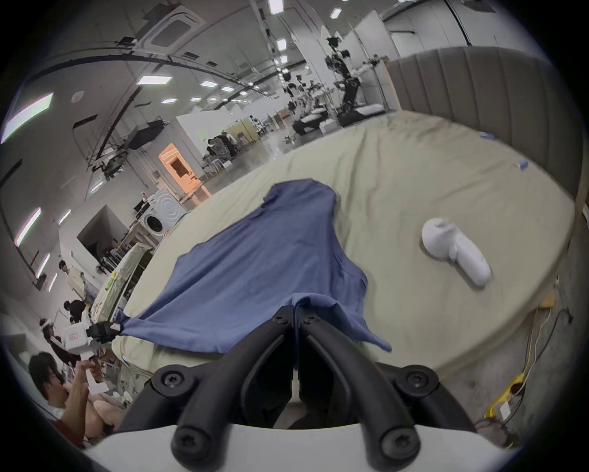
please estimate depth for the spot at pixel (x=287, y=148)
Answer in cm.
The depth is 325.1 cm.

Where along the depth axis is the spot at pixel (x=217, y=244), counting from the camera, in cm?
50.5 cm, roughly.

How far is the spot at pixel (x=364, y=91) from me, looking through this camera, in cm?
That's 278.8 cm.

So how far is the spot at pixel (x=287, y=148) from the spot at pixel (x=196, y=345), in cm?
I get 358.9 cm.

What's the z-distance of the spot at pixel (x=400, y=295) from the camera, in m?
Somewhere near 0.200 m.

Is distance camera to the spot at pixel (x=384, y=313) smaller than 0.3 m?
Yes.

